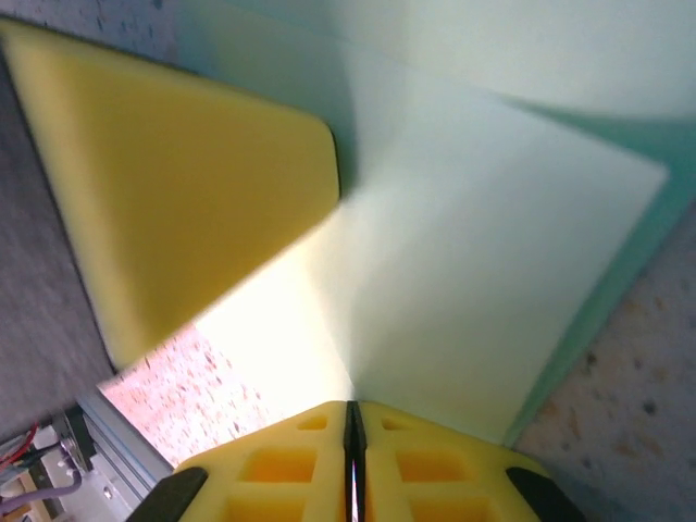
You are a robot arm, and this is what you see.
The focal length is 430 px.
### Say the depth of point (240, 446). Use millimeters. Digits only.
69

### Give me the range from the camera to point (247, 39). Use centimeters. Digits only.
7.8

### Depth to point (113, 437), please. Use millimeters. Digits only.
279

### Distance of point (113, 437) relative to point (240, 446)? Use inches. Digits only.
10.5

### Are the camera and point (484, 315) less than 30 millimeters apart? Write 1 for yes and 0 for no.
0

